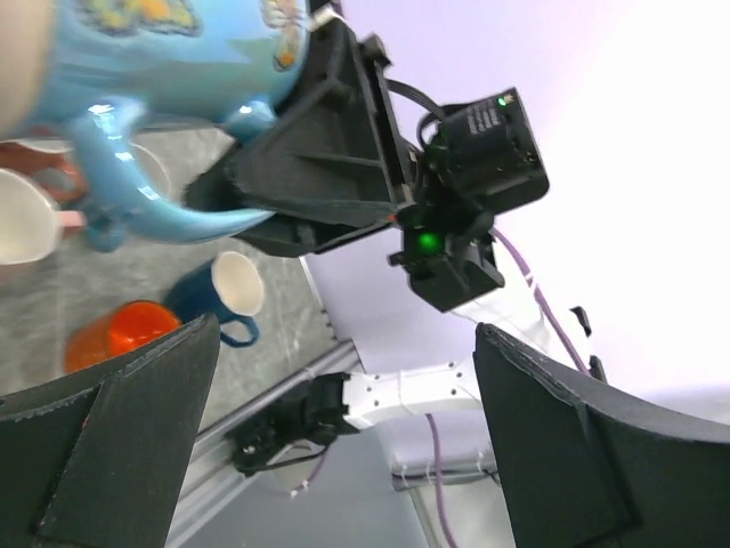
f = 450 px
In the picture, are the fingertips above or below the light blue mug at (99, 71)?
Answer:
below
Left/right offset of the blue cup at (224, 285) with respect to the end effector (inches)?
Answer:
left by 6.7 inches
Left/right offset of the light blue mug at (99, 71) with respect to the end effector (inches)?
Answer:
left by 2.4 inches
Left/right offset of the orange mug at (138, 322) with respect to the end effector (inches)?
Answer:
left by 9.3 inches
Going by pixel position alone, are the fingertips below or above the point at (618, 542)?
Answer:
above
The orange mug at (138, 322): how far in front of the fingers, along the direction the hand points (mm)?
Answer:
179 millimetres
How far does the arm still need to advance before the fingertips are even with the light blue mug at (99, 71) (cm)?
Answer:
2.9 centimetres
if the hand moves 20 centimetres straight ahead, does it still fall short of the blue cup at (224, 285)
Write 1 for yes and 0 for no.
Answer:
1
